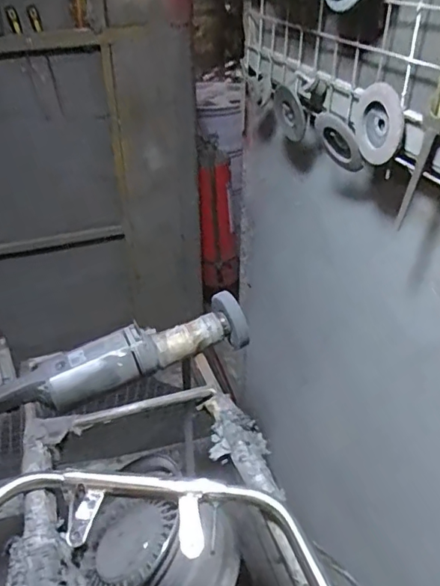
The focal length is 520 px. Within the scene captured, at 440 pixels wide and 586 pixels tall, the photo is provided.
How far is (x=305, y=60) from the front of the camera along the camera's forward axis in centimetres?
82.7

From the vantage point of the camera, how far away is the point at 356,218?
88.5 centimetres

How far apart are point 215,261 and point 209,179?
0.289 m

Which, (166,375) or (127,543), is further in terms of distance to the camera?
(127,543)

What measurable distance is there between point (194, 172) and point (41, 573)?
126.5 cm

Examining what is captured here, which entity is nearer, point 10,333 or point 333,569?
point 333,569

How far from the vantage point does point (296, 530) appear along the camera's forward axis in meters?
0.665

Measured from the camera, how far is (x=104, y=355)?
2.905ft

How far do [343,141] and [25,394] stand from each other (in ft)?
2.091

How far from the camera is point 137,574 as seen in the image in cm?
99.4

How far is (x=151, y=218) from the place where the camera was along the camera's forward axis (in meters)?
1.665

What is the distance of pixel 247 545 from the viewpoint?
1372 mm

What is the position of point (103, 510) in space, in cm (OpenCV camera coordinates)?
(-27.6, 51.5, 121.5)

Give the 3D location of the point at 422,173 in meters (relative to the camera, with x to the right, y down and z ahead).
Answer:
(0.234, -0.138, 0.614)

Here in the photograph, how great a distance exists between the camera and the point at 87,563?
1.133m

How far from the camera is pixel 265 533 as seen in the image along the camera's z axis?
4.570ft

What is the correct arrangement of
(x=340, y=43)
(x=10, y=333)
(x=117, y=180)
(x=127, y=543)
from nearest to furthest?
(x=340, y=43) < (x=127, y=543) < (x=117, y=180) < (x=10, y=333)

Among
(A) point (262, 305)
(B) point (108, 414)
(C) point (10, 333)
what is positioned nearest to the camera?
(B) point (108, 414)

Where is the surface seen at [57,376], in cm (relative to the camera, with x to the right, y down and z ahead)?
(-27.2, 14.0, 85.8)

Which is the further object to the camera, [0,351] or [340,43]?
[0,351]

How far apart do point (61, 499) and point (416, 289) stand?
586mm

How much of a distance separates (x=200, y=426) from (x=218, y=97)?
1513 mm

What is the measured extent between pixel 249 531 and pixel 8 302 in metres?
1.023
